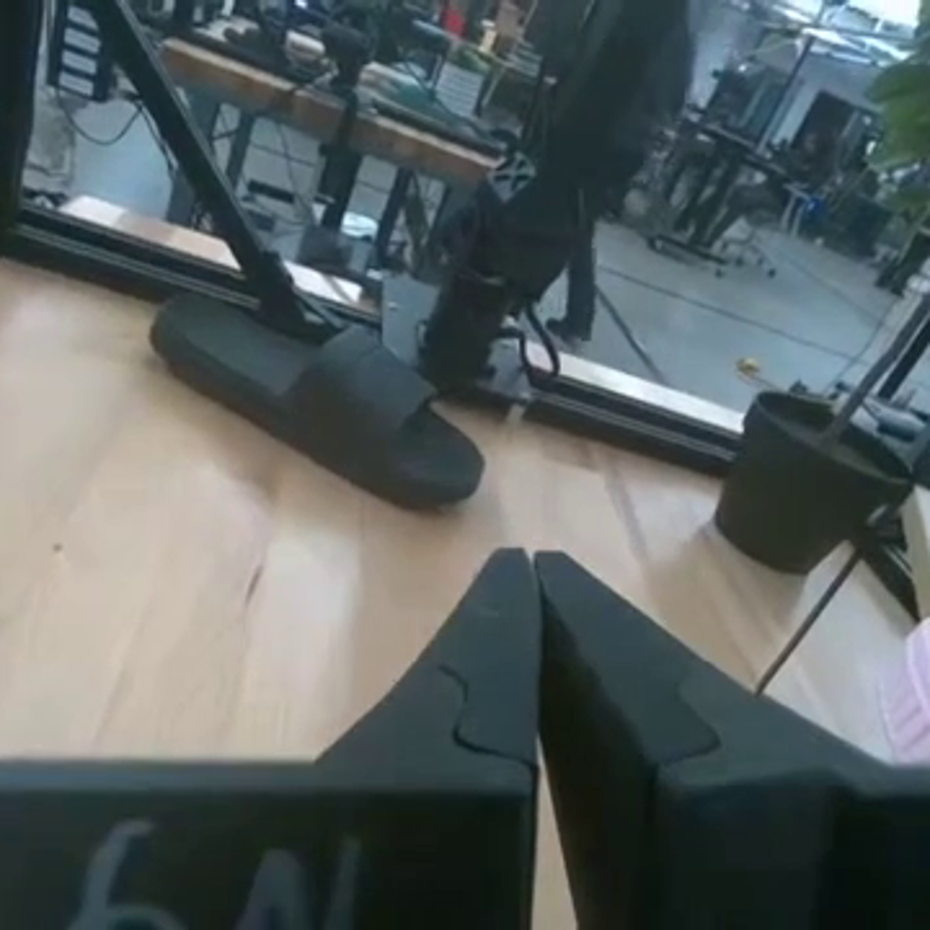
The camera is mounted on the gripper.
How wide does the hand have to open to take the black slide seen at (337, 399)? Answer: Something like 0.084 metres.
